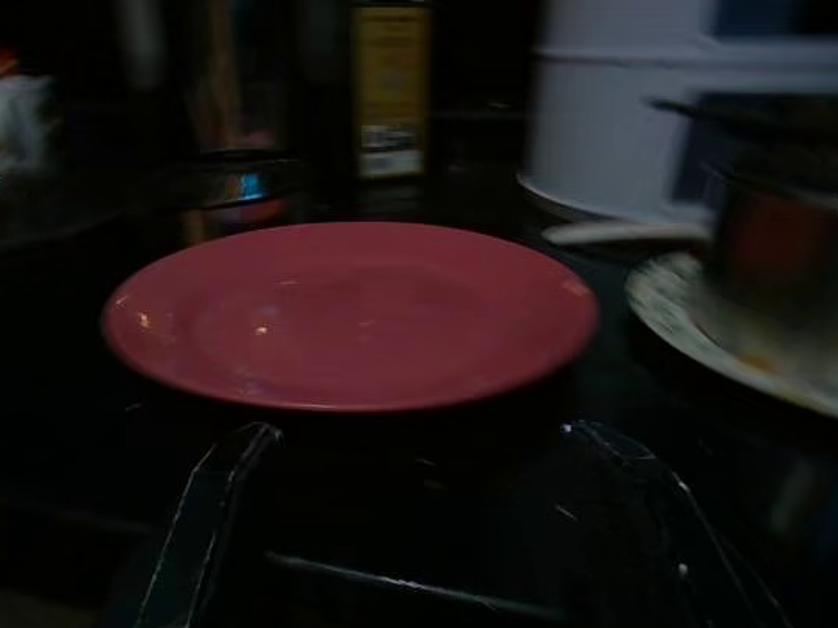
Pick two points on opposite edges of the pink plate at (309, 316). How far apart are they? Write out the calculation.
Real span ≈ 19.5 cm
Edge pixels: (104, 316), (595, 316)
Apparent span = 595 − 104 = 491 px
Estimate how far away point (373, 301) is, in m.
0.31
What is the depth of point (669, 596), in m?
0.07
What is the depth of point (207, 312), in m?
0.29
